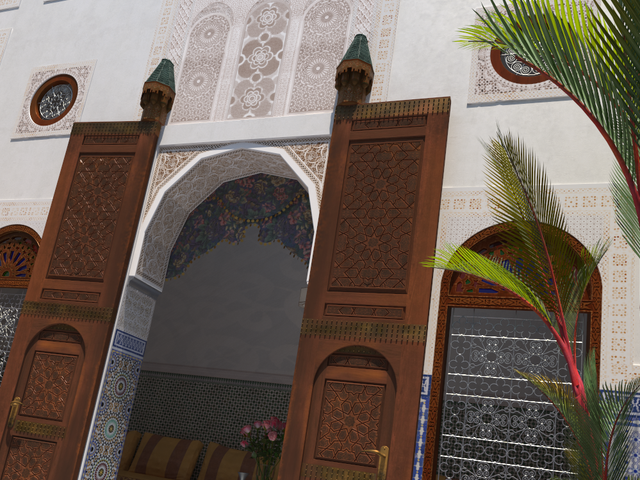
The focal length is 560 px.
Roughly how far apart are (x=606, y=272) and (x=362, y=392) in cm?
112

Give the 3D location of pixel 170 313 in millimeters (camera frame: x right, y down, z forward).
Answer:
(-1533, 750, 5690)

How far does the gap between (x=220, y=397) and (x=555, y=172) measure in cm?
370

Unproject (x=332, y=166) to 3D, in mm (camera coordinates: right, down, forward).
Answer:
(63, -356, 2860)

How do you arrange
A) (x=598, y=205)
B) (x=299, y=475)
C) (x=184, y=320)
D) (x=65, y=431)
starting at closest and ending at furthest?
(x=299, y=475), (x=598, y=205), (x=65, y=431), (x=184, y=320)

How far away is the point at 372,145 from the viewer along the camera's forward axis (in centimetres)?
284

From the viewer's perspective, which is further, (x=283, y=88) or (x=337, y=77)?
(x=283, y=88)

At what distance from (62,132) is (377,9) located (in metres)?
2.07

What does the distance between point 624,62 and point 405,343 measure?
1.31 m

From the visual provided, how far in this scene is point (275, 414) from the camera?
4.89 m

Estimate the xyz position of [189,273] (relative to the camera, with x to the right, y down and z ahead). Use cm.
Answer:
(-135, 35, 581)

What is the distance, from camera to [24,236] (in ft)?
11.5

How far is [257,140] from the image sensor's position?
316 cm

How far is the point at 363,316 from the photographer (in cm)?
249

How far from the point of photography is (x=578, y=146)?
2.57m

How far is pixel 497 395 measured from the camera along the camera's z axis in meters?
4.38

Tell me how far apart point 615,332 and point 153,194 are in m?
2.44

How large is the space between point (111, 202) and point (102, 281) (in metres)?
0.47

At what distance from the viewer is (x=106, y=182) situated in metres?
3.30

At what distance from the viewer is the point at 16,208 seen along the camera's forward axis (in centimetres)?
358

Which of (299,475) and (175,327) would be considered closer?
(299,475)

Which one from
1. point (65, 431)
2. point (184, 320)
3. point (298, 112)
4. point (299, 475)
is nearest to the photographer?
point (299, 475)
